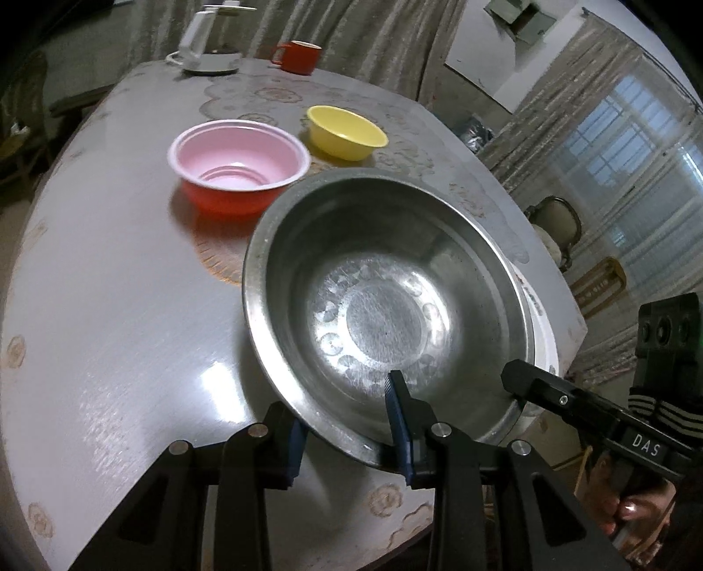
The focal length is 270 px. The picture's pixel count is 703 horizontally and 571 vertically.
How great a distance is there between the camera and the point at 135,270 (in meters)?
0.143

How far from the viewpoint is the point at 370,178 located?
0.479 ft

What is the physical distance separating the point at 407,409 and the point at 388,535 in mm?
127

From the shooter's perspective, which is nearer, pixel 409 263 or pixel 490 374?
pixel 490 374

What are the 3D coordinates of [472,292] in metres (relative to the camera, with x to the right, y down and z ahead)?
(0.086, -0.009, 0.173)

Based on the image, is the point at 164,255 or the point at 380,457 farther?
the point at 164,255

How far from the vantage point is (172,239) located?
0.543ft

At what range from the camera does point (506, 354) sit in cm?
14.9

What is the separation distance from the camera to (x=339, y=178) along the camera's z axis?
0.450ft

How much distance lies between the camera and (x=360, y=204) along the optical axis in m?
0.157

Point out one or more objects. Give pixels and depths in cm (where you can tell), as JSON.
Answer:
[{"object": "steel bowl", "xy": [385, 281], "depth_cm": 17.8}, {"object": "round table", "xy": [110, 308]}, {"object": "yellow bowl", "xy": [348, 128], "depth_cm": 31.5}, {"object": "red mug", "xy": [298, 57]}, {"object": "pink-lined red bowl", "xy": [239, 162], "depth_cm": 21.3}]

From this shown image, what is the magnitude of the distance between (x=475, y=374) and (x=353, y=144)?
0.271 m

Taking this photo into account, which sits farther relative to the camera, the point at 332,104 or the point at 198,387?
the point at 332,104

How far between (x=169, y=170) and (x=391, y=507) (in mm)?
337

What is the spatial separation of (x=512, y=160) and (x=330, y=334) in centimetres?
253.1

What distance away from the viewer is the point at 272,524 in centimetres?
11.2

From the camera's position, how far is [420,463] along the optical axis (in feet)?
0.217

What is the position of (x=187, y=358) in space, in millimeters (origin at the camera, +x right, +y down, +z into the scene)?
(-96, 31, 137)
